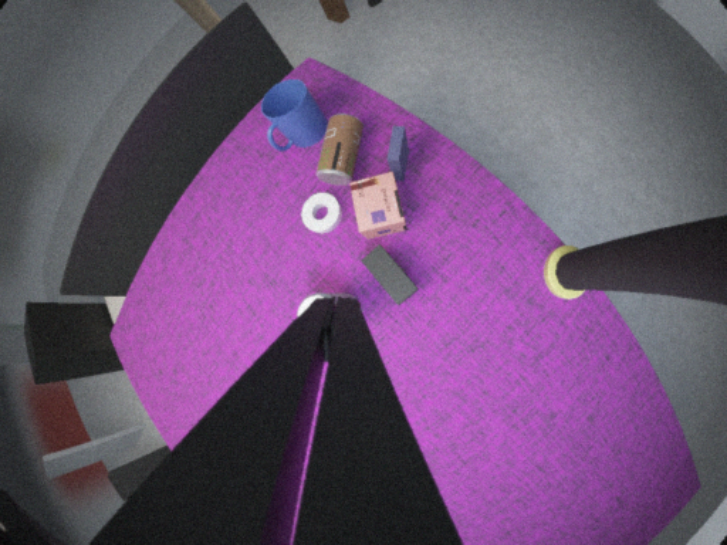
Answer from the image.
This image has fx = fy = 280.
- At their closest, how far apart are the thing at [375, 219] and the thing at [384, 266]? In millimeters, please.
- 24 millimeters
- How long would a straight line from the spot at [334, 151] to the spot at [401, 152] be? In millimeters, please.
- 115 millimeters
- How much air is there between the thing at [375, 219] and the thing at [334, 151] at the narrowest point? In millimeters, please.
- 19 millimeters
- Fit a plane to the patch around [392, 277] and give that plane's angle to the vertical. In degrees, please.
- 90 degrees
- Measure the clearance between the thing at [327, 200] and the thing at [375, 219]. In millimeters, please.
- 36 millimeters
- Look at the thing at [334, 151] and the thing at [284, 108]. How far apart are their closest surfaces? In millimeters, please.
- 20 millimeters
